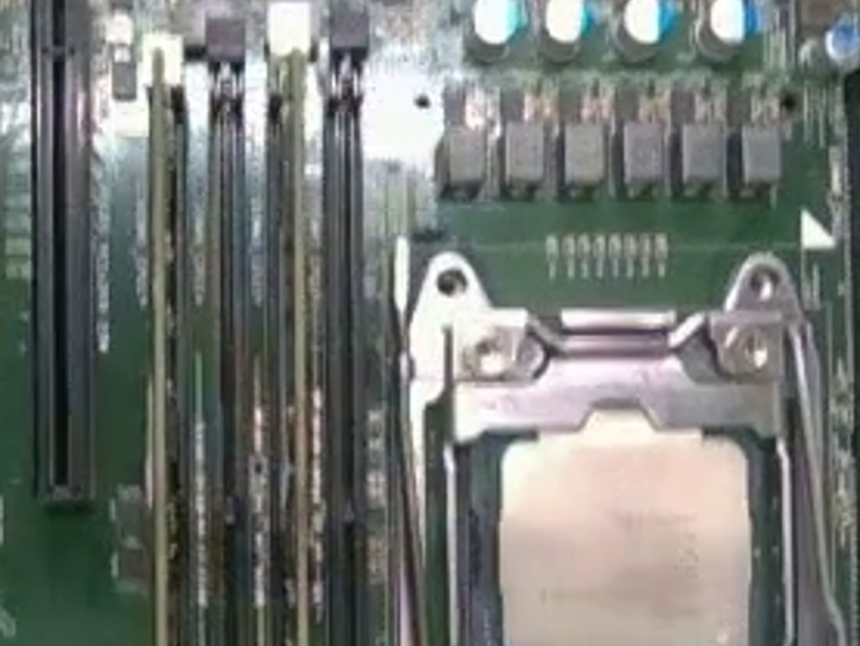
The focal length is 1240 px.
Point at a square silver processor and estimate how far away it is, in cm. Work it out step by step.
Pixel: (619, 625)
Opposite edges: (400, 545), (828, 537)
Size in pixels = √((828 - 400)² + (545 - 537)²) = 428 px
Actual size ≈ 7.5 cm
Depth = focal length · actual size / size in pixels = 1240 · 7.5 / 428 = 21.7 cm
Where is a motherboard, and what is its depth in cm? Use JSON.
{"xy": [66, 333], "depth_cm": 21.3}
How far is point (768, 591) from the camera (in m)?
0.213
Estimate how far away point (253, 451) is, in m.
0.214
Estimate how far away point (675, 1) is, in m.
0.219
